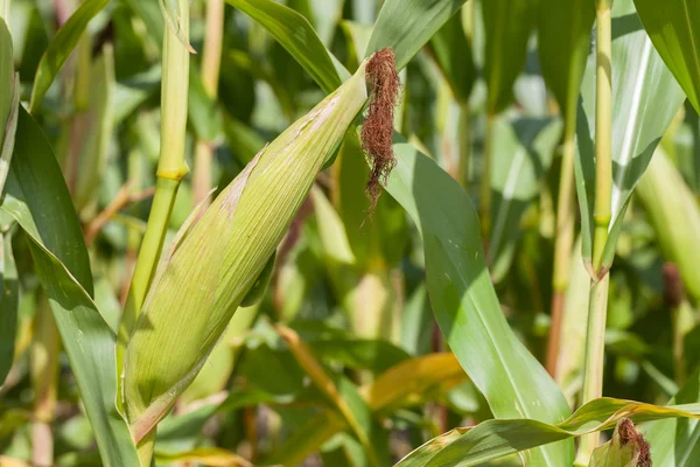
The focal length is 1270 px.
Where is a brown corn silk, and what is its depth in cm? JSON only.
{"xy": [380, 122], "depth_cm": 74.8}
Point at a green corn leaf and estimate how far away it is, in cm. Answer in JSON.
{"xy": [474, 299], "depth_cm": 86.3}
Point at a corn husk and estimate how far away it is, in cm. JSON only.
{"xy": [225, 257], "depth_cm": 73.5}
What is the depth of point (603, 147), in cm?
80.3
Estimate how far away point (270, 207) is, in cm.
73.9
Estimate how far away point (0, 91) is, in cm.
78.0
